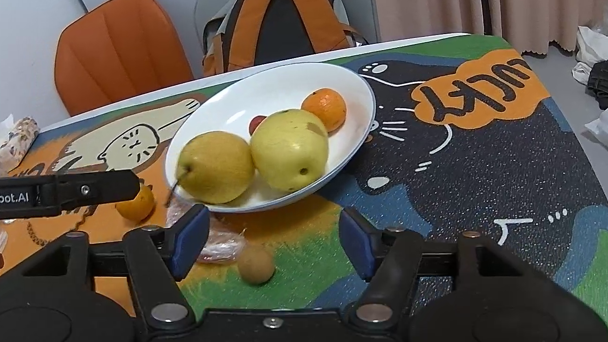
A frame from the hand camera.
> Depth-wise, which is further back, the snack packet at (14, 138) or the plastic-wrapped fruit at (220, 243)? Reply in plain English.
The snack packet, it's more distant.
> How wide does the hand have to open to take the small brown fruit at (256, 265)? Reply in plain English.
2.9 centimetres, roughly.
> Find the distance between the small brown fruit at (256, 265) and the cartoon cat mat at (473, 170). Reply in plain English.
They're about 18.3 centimetres apart.
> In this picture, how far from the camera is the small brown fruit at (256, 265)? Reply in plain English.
Its depth is about 22.9 centimetres.
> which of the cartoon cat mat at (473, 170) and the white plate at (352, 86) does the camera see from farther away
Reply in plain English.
The white plate is the more distant one.
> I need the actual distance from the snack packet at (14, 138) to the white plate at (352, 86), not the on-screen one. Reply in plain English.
Approximately 71.8 centimetres.
